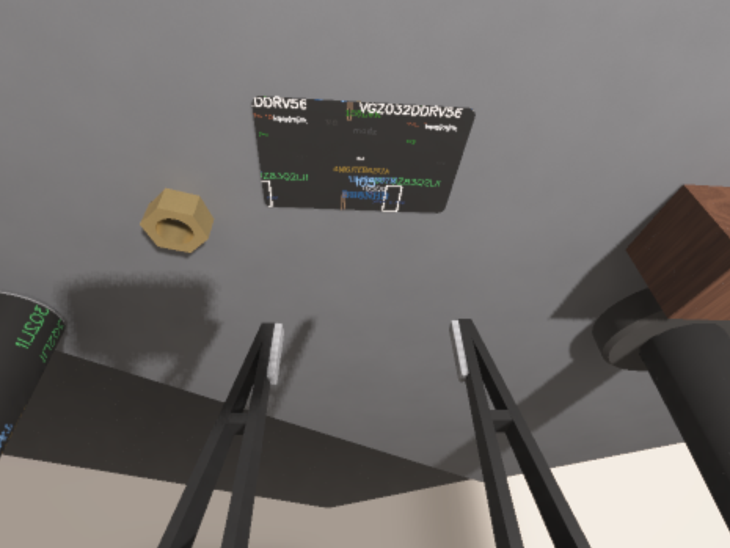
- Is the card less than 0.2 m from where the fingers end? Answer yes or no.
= yes
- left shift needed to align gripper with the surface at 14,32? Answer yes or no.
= yes
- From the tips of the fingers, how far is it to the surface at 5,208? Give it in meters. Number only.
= 0.187
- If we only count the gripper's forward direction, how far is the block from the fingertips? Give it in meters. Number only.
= 0.058
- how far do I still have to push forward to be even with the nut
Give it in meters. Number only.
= 0.079
